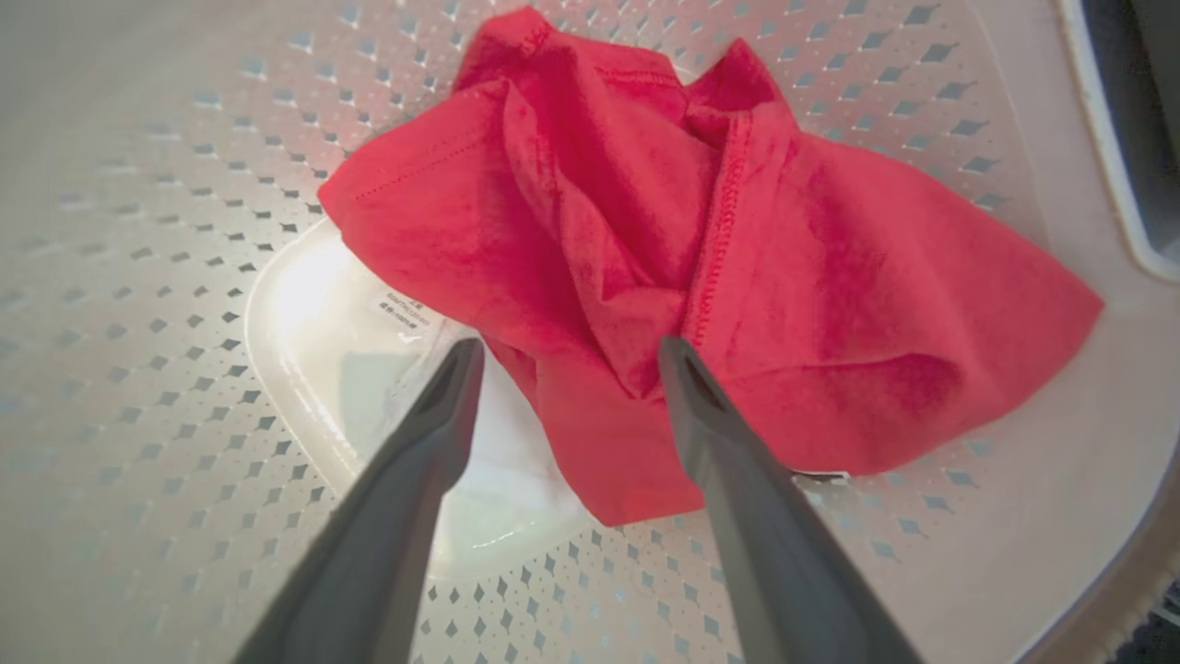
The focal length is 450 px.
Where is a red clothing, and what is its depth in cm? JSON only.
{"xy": [646, 231], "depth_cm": 12.9}
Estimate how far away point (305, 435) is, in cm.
19.6
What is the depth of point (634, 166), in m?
0.129
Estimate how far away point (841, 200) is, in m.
0.123
